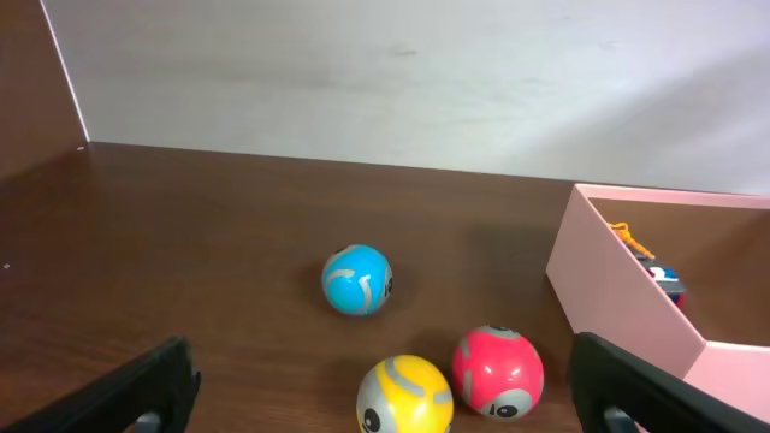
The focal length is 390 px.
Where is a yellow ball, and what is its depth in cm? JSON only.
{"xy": [404, 404], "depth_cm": 21.8}
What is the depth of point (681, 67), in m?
0.527
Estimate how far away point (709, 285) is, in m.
0.394
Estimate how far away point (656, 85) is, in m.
0.542
